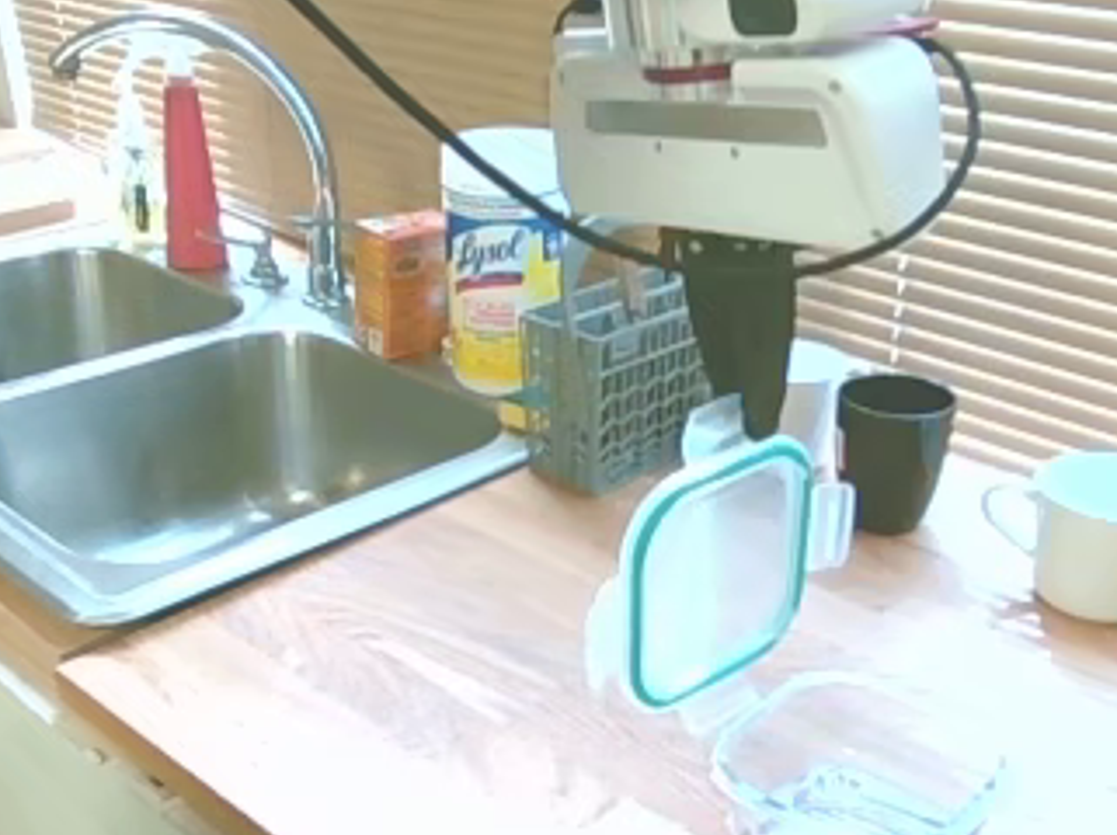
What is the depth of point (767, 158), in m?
0.536
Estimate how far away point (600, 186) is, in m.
0.622
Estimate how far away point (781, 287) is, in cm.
58.7
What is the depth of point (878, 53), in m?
0.487
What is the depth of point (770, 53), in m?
0.500
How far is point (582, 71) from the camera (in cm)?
59.9
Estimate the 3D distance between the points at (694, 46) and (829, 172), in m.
0.075
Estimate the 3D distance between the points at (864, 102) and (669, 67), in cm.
9.9
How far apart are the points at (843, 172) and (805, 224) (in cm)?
3.1
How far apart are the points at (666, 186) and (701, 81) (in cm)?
6.1
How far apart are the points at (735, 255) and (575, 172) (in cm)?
9.9
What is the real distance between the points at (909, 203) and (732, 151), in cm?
8.4
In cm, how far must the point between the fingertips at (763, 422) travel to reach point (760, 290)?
7.3
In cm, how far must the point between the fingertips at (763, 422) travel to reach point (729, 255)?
8.4
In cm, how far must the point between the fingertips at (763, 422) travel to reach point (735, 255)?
8.4
